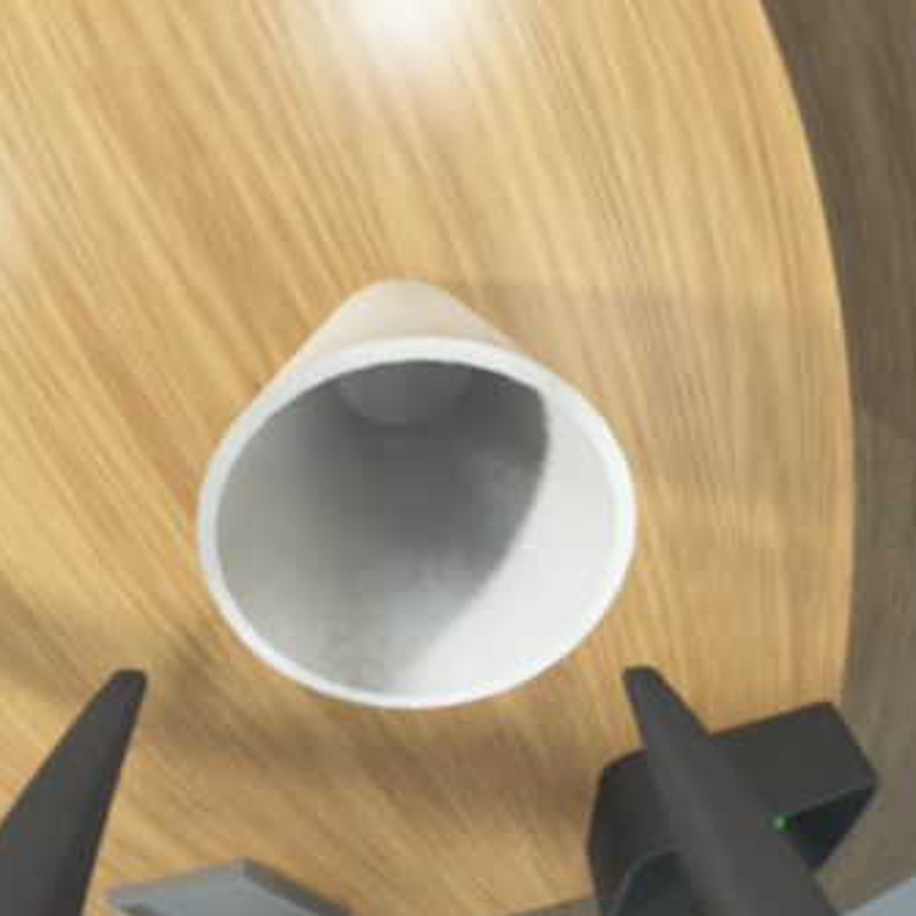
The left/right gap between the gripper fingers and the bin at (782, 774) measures 20.2 cm right.
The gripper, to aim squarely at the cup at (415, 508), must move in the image up.
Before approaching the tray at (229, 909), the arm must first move 11.4 cm left and 36.4 cm down.
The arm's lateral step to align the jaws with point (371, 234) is 0.4 cm left.
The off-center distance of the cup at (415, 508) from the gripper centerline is 0.8 cm right.
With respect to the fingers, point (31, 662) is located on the left.
